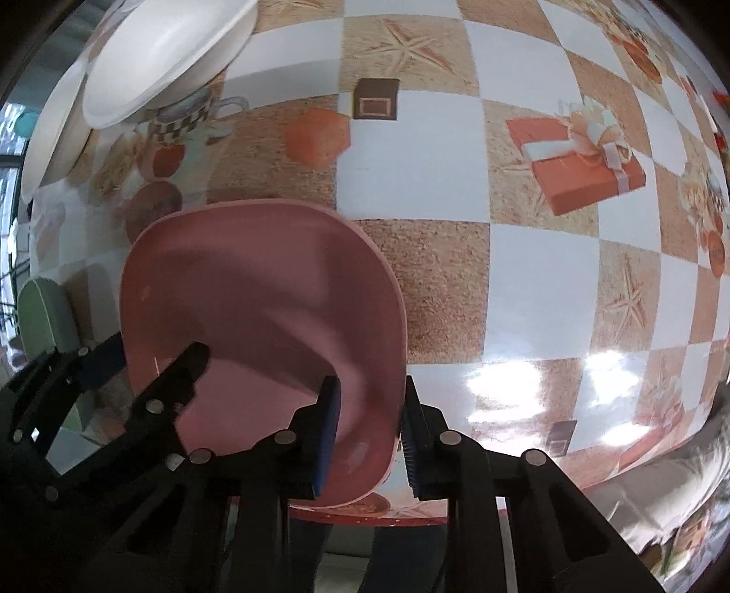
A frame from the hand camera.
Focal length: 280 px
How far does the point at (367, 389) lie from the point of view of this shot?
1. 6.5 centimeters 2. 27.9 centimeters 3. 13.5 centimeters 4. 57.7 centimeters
3.
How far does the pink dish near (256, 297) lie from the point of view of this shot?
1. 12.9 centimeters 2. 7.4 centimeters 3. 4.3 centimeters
1.
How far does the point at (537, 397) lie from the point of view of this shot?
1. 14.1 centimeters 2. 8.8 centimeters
1.
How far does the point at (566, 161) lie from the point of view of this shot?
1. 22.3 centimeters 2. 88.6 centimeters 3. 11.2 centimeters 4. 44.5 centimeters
3.
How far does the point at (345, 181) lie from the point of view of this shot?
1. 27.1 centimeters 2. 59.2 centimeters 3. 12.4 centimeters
3.
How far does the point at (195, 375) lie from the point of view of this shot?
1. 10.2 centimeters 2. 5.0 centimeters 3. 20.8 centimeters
1.
